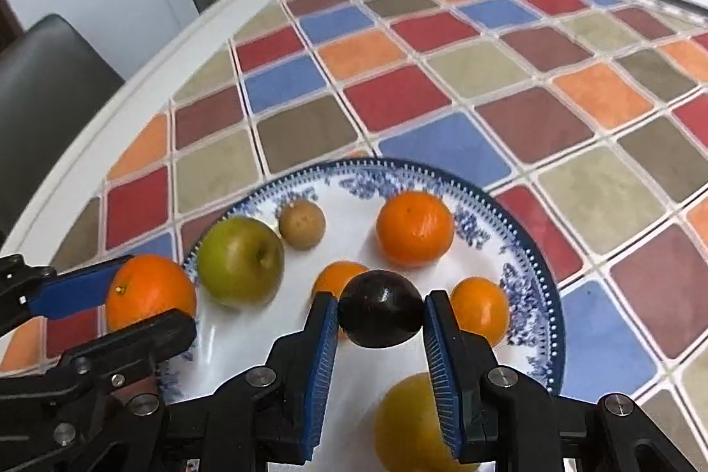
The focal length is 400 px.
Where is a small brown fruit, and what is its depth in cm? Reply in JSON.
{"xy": [301, 219], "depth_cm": 21.4}
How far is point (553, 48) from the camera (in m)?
0.32
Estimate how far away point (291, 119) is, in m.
0.30
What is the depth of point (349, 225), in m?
0.23
